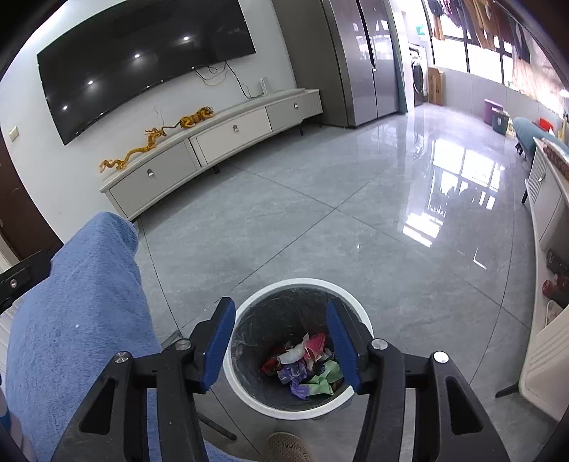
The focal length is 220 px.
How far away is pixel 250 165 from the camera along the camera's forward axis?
1473mm

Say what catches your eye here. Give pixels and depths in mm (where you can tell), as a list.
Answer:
- white-rimmed bin (245,387): 293 mm
- beige slipper (288,448)

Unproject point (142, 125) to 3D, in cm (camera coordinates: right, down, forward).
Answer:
(-94.4, -82.9, 110.4)

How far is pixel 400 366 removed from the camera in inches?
2.44

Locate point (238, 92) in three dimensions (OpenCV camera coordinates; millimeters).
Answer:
(-341, -1240, 1416)

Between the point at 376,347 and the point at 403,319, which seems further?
the point at 403,319

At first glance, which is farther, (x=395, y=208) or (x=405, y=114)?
(x=405, y=114)

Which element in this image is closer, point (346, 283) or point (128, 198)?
point (346, 283)

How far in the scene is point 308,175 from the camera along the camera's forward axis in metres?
1.178

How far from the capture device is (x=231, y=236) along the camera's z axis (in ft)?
3.148

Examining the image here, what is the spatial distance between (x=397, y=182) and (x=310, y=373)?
98.2 centimetres

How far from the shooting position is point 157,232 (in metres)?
1.157

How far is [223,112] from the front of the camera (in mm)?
1331

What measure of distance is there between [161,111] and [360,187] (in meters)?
1.390

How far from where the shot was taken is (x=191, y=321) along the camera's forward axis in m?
0.692

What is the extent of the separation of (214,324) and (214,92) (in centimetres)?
177.5

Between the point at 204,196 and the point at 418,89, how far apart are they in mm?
3007

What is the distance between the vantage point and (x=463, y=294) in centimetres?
50.9
